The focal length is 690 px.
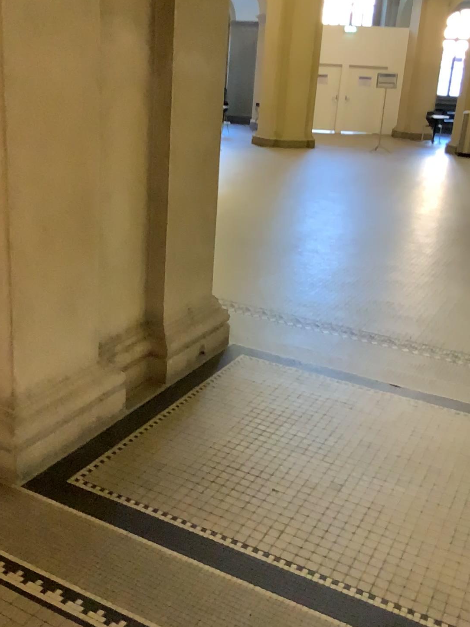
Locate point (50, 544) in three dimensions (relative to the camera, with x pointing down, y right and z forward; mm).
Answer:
(772, -619, 2319)

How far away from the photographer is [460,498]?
276 centimetres

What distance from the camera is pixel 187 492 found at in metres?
2.68

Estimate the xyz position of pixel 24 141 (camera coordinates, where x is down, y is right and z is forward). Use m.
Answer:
(-0.62, -0.75, 2.42)

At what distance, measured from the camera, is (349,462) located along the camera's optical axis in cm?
297

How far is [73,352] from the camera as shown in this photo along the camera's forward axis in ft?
9.74

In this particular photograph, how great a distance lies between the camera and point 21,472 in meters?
2.68

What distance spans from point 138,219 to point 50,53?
1.02 meters

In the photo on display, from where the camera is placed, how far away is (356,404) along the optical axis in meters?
3.51

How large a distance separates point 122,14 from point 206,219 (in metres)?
1.24

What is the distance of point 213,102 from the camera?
140 inches

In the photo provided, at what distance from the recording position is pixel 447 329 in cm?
458

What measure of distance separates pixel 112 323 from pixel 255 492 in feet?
3.50

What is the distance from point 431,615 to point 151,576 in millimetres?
864

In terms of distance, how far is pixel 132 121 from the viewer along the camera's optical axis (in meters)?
3.13

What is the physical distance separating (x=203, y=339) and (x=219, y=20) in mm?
1687

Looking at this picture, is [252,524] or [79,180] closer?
[252,524]

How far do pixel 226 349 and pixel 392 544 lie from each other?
5.87 feet

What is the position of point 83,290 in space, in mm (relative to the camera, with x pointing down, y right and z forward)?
(-99, -659, 2963)
